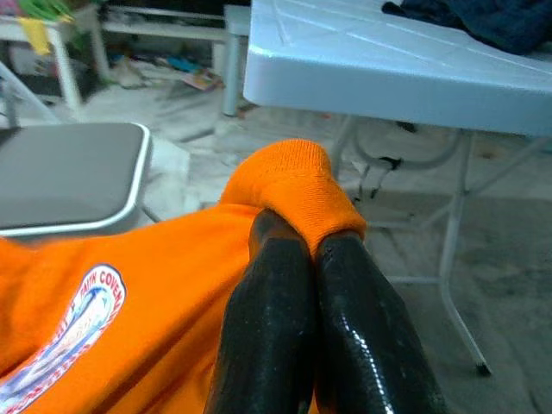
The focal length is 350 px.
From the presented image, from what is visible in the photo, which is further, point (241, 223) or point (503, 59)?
point (503, 59)

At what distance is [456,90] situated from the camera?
32.4 centimetres

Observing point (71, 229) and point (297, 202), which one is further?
point (71, 229)

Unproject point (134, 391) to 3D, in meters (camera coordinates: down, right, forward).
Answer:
(0.052, -0.041, 0.099)

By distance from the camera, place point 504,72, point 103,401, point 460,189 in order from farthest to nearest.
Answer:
point 460,189 > point 504,72 > point 103,401

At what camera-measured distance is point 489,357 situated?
951 mm

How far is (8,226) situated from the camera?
58.9 centimetres

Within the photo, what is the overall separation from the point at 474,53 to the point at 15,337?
50.4 cm

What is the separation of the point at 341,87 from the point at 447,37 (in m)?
0.267

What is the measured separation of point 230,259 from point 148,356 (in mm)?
36

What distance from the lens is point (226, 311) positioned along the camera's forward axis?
0.064m

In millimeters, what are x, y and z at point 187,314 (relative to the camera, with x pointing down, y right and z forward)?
(32, -27, 103)

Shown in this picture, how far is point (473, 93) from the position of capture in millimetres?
327

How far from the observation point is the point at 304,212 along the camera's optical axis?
7.9 cm

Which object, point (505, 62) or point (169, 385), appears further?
point (505, 62)

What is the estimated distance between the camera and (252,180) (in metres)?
0.107

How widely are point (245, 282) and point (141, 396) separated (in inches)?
2.38

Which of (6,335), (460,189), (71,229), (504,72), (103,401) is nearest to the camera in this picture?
(103,401)

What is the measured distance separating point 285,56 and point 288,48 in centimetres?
2.1

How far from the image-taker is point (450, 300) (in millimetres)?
944

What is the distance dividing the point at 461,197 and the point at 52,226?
91.9cm

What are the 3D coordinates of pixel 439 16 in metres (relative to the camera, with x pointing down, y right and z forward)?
(-0.301, 0.252, 0.549)

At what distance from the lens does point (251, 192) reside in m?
0.107
